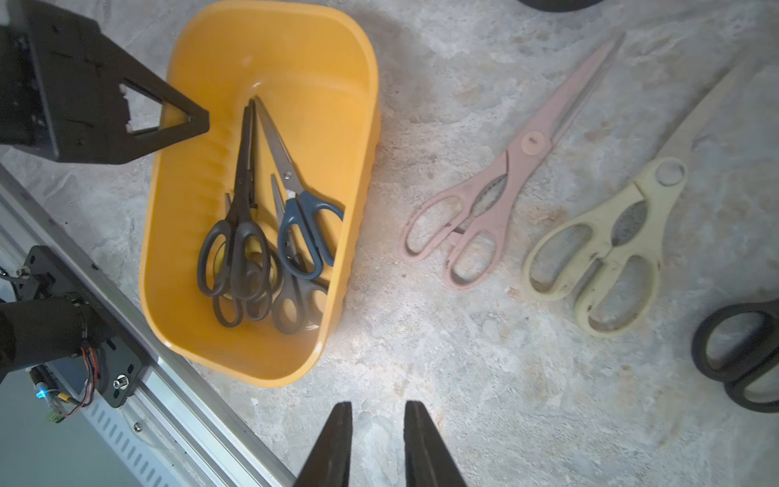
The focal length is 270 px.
[request] If this photo were flipped top-to-bottom, would the blue scissors at <304, 205> be to the right or left of the pink scissors at <515, 164>?
[reply] Left
[request] For someone behind the camera facing the same way, is the pink scissors at <515, 164> on their left-hand side?
[reply] No
